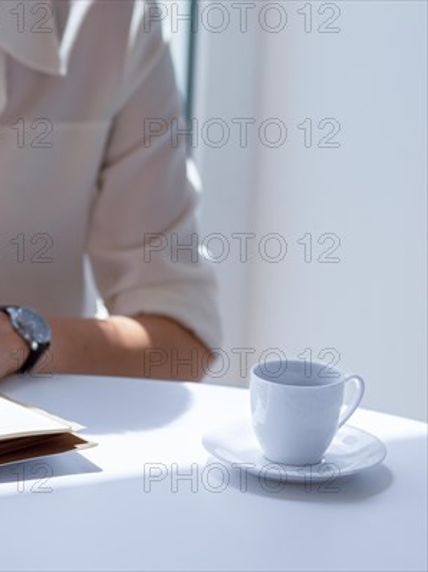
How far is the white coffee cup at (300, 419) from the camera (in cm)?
153.7
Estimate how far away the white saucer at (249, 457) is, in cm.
155.5
